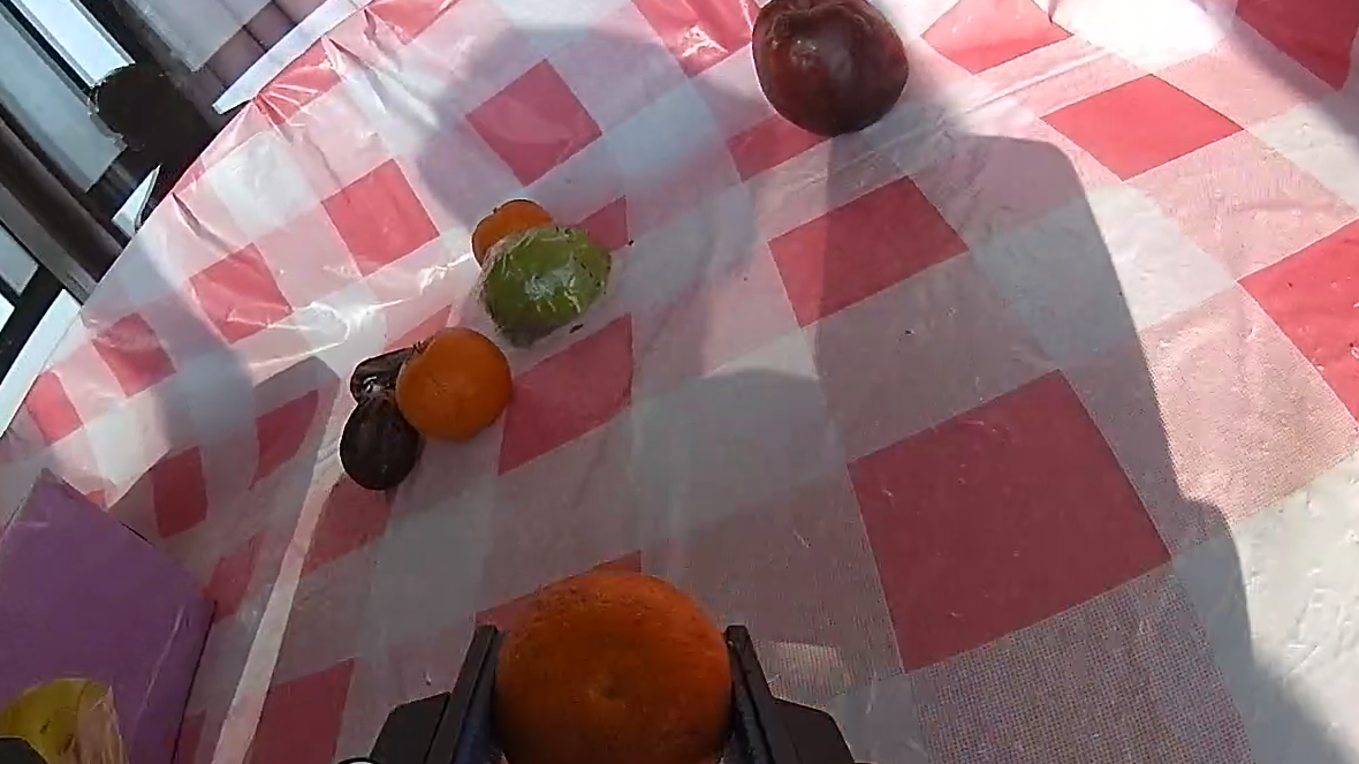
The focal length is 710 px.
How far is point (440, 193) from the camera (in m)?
0.38
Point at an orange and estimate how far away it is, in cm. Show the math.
Position in the image: (613, 695)
Edges: (495, 693), (731, 693)
Span in the image = 731 - 495 = 236 px
Actual span ~ 3.4 cm
Distance from the camera = focal length * actual span / span in the image = 710 * 3.4 / 236 = 10.2 cm
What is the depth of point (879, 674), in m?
0.12
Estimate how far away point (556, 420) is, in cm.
24.4
